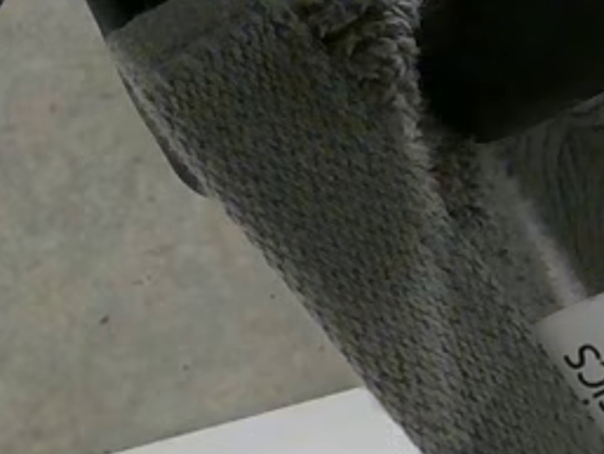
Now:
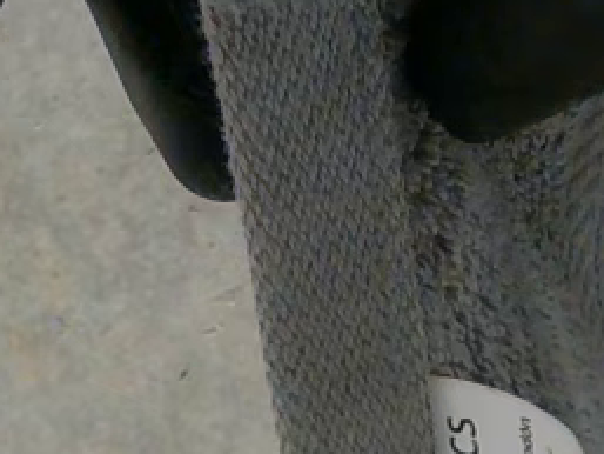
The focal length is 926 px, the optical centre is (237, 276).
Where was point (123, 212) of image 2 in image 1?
[69, 152]
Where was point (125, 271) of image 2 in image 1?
[62, 211]
